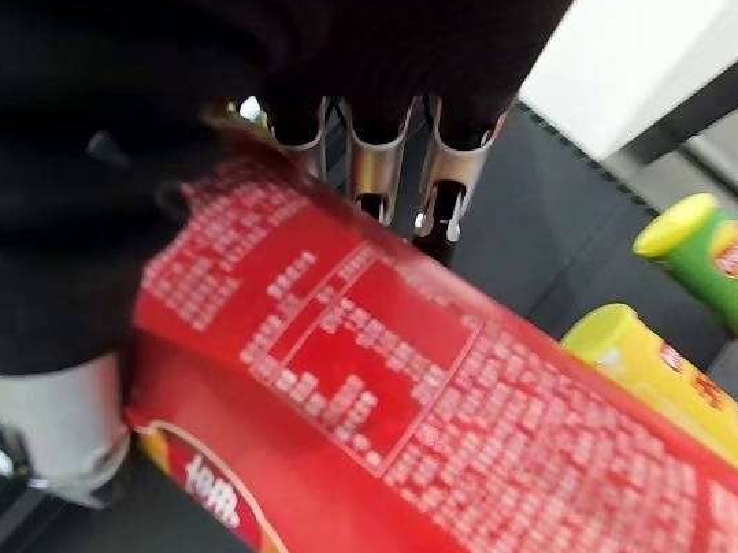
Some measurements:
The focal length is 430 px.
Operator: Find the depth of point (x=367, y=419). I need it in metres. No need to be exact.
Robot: 0.08
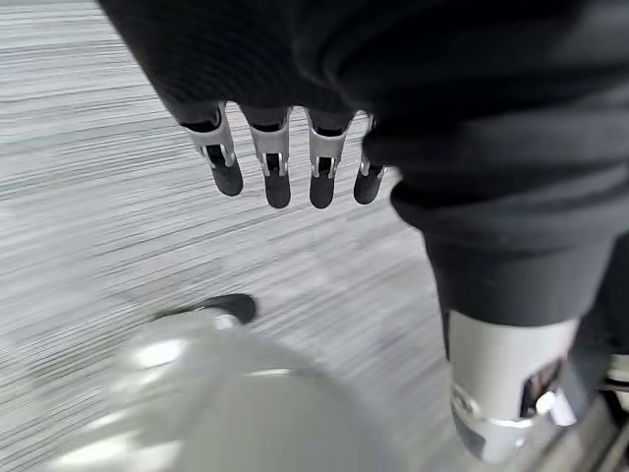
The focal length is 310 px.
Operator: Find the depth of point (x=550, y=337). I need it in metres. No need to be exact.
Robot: 0.07
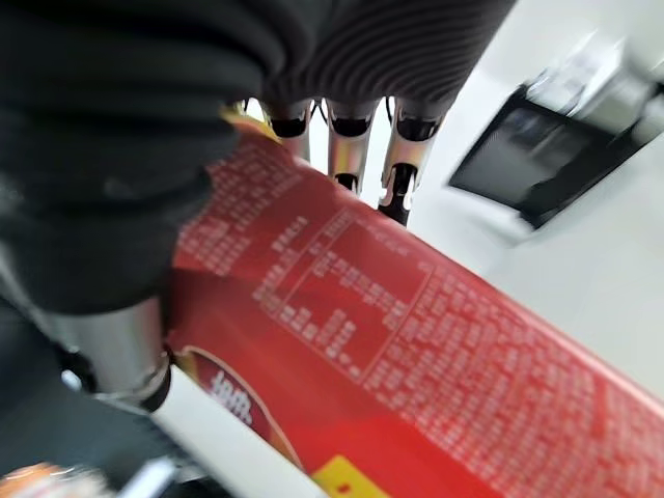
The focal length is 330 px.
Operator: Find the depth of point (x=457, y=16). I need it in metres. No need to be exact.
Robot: 0.06
